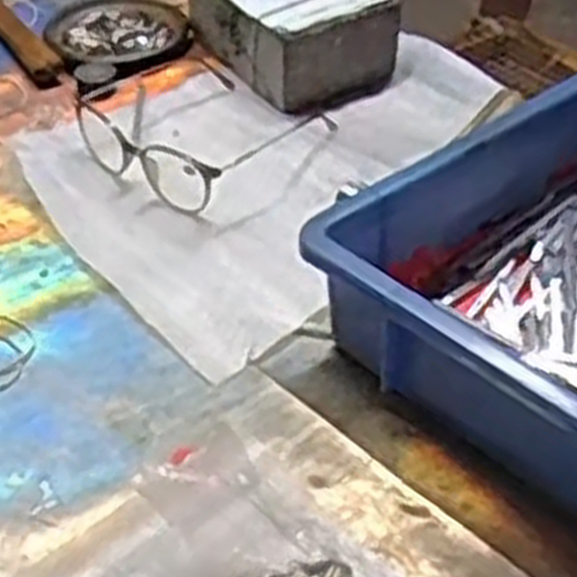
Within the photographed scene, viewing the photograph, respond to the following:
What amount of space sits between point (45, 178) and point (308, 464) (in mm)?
270

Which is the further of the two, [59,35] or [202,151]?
[59,35]

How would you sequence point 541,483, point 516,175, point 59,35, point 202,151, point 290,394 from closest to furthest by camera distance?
point 541,483 → point 290,394 → point 516,175 → point 202,151 → point 59,35

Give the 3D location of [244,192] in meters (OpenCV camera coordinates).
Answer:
(-0.028, -0.060, 0.709)

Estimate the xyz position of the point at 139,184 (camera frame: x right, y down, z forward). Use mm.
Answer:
(-97, -67, 724)

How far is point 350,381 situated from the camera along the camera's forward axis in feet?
1.963

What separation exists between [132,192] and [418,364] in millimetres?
256

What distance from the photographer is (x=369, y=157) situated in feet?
2.428

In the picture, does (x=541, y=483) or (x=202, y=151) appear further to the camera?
(x=202, y=151)

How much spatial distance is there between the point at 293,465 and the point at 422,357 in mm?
83

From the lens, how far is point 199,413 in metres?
0.577

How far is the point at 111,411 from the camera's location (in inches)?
22.66

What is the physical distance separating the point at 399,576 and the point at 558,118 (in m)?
0.292

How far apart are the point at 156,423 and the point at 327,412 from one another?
0.088 meters

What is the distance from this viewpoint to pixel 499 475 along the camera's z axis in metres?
0.556

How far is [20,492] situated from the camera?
53.4cm

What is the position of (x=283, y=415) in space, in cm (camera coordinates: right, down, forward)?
(-0.3, 6.5, 57.8)

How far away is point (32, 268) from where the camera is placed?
662 mm

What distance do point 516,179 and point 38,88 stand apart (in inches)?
14.35

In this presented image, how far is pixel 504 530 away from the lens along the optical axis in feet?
1.713

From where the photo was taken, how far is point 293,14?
2.564ft

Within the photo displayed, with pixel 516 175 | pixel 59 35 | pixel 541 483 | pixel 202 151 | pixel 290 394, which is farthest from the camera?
pixel 59 35

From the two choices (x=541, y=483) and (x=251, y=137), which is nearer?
(x=541, y=483)
